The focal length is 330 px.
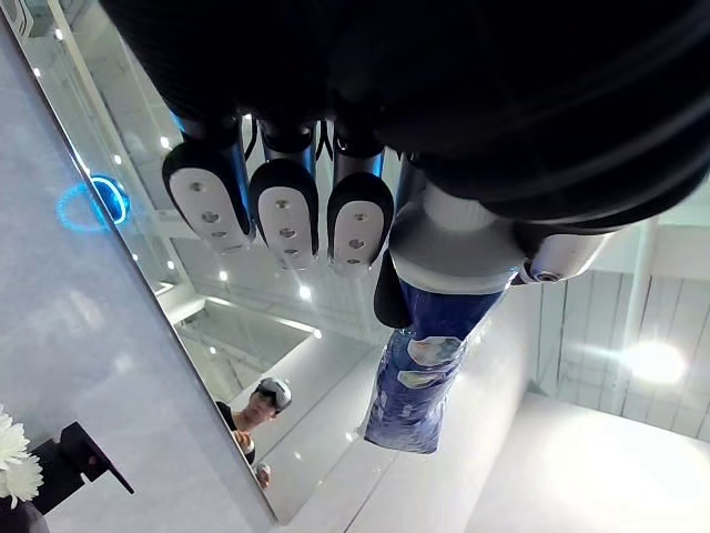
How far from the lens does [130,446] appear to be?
33.7 centimetres

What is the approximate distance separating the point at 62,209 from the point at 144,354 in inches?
5.83

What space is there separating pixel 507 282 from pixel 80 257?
340mm

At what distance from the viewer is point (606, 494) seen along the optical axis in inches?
54.77

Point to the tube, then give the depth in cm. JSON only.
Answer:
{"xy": [427, 366], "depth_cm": 17.5}

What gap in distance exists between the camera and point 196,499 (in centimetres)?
40.0

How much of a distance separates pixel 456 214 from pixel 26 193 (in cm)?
33.2

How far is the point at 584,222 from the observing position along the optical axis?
6.2 centimetres

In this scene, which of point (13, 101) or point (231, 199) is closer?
point (231, 199)

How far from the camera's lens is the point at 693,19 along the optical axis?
0.130ft

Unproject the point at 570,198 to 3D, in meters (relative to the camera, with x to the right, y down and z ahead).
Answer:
(0.032, -0.012, 0.054)

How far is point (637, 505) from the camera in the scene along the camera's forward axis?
1.34 metres

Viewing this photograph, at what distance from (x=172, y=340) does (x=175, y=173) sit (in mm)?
334

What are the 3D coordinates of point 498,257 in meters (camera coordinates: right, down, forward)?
(0.033, -0.005, 0.085)

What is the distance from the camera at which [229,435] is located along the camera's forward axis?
42.5 cm

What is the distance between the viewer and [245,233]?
0.11 metres

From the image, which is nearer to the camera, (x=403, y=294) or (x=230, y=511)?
(x=403, y=294)

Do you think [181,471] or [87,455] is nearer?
[87,455]
